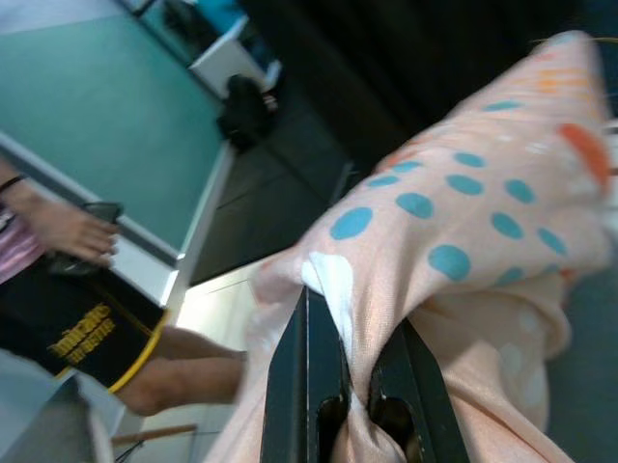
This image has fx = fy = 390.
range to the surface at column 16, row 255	68 cm
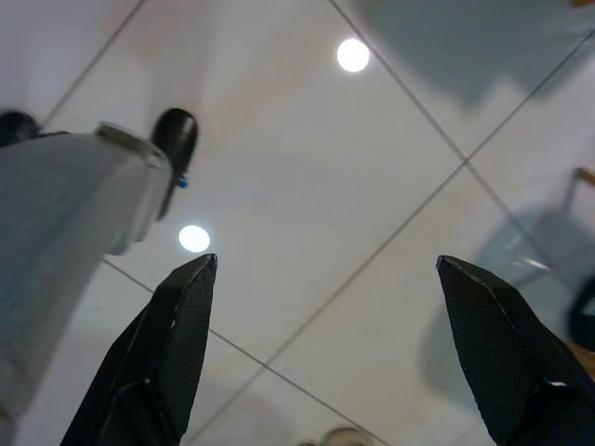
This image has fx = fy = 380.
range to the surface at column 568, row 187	78 cm
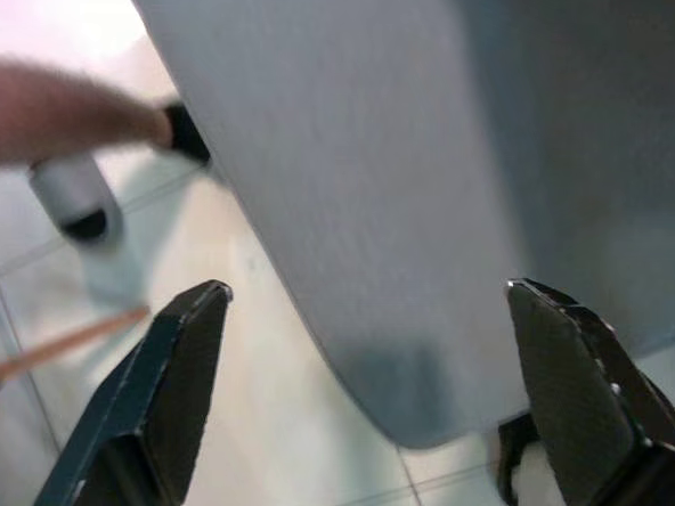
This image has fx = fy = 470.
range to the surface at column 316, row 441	66 cm
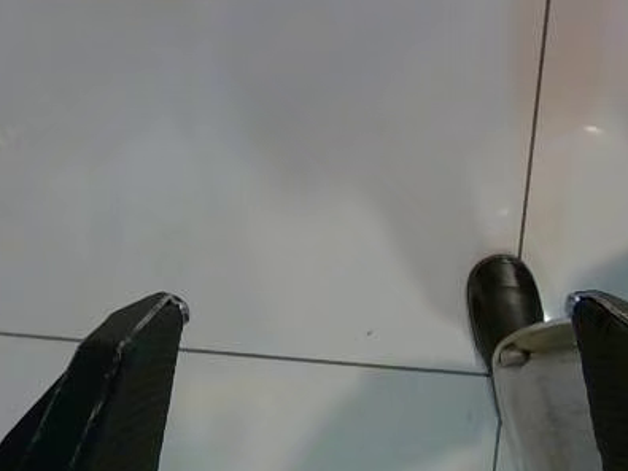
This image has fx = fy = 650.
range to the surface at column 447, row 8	59 cm
